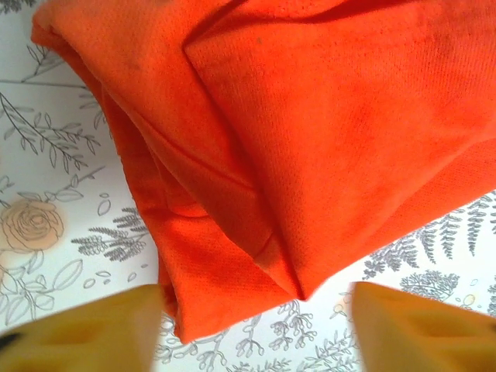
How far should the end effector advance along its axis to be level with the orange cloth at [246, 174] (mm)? 26
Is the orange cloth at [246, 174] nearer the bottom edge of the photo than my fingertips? No.
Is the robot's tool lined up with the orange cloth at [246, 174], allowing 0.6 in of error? No.
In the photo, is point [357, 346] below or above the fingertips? Below.
